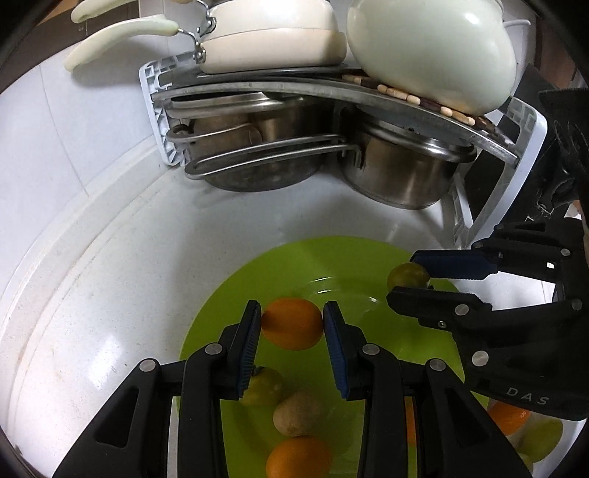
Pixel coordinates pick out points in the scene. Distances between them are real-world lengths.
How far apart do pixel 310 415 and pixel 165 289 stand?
0.15 m

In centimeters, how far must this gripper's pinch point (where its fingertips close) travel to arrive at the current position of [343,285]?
5.5

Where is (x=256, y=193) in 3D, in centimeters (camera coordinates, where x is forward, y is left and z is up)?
(25.1, 4.1, 6.4)

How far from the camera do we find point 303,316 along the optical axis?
11.7 centimetres

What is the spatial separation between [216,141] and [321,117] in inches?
4.28

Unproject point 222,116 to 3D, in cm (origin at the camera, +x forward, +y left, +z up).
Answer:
(16.6, 6.0, 11.6)

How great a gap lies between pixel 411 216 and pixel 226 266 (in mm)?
203

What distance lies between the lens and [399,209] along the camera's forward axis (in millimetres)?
236

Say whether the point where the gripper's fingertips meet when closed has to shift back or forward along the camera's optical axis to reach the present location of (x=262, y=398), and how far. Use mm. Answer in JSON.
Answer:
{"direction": "back", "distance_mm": 29}

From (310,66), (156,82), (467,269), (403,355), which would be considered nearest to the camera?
(467,269)

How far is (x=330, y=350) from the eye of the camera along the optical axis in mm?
95

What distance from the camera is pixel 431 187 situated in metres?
0.21

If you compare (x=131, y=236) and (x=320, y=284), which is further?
(x=131, y=236)

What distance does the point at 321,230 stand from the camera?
0.707 feet

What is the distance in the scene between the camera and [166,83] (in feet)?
0.62

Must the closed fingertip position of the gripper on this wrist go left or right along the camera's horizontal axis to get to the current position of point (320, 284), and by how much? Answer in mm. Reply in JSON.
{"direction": "right", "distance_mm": 21}

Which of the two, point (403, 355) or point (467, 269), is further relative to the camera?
point (403, 355)

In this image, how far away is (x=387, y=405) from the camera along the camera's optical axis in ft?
0.16

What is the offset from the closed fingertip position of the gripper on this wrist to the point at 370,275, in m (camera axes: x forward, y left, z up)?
(0.038, -0.062, 0.014)

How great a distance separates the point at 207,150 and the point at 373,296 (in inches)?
7.78

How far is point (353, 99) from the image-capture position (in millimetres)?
131

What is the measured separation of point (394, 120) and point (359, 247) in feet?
0.42

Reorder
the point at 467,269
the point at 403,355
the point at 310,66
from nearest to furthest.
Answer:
the point at 467,269 < the point at 403,355 < the point at 310,66

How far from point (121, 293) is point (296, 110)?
0.782 ft

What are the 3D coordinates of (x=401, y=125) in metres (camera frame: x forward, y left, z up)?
(0.169, -0.101, 0.115)

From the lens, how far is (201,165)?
16.5 centimetres

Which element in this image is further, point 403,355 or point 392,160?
point 392,160
